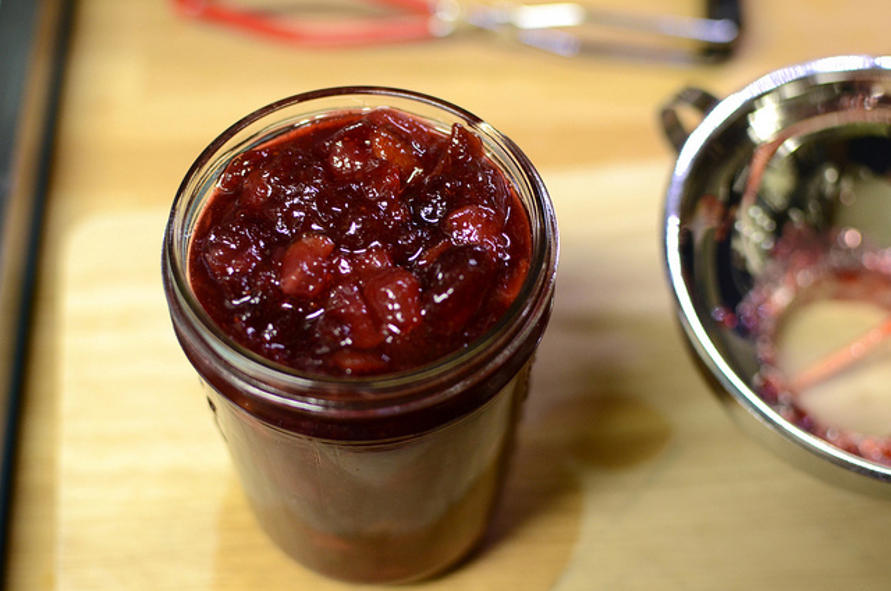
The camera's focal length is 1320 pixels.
Prompt: How long is the glass jar @ column 368, row 430 please?
Response: 11.3cm

Prompt: width of the glass jar @ column 368, row 430?
Response: 7.3cm

Prompt: What would you say the width of the chunky red jam is?
Response: 7.5cm

Prompt: From the camera, how far is the chunky red jam?
Response: 29.2cm

Prompt: The jar mouth — how wide is it in reality?
Response: 8.5cm

Prompt: Work out how far the glass jar @ column 368, row 430 is from the camera's viewpoint.
Response: 28.0cm

